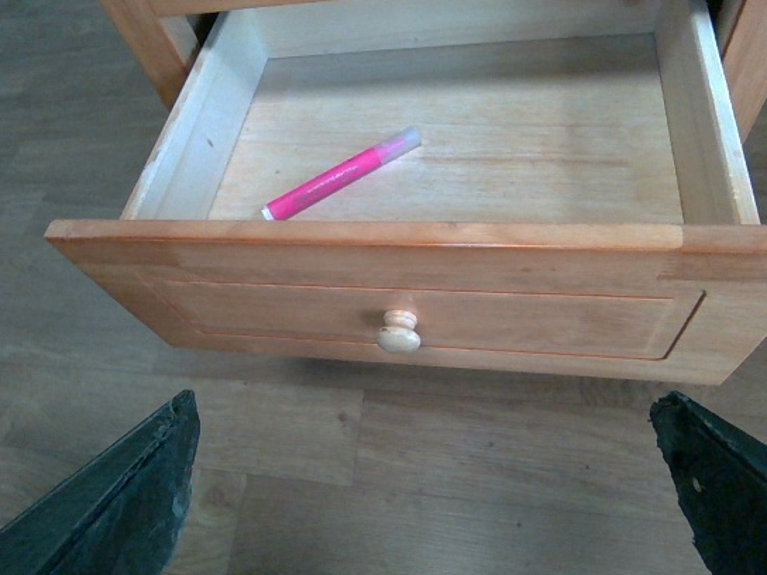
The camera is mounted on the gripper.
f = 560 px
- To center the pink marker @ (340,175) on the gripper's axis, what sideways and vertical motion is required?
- Left: 32 mm; down: 72 mm
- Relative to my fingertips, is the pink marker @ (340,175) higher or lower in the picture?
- Higher
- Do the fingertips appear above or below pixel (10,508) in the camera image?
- Above
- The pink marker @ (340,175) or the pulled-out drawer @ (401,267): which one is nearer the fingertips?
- The pulled-out drawer
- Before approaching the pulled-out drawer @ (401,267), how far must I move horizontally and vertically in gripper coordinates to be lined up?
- Right: 6 mm; down: 62 mm
